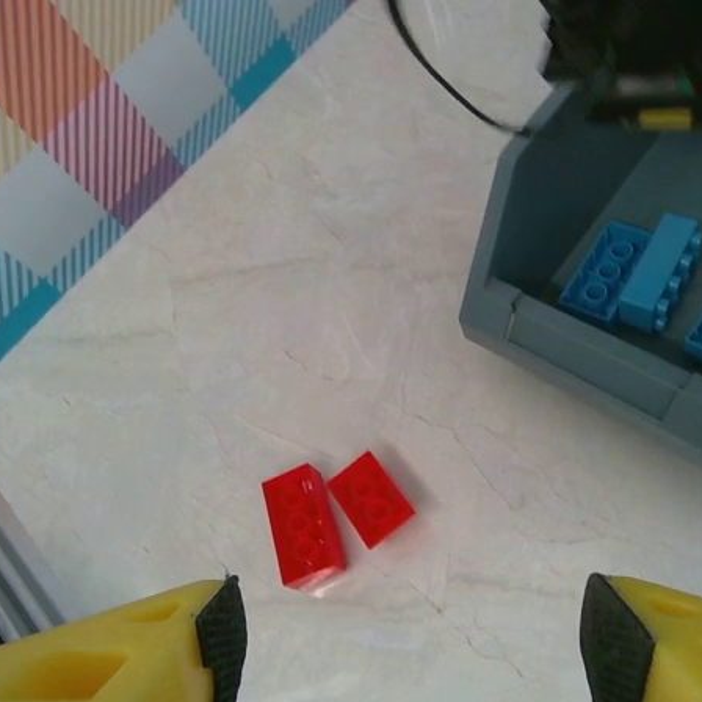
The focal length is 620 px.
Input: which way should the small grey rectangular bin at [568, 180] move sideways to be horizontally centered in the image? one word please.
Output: left
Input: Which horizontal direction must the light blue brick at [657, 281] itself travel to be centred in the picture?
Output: left
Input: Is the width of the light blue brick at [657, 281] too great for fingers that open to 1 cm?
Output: yes
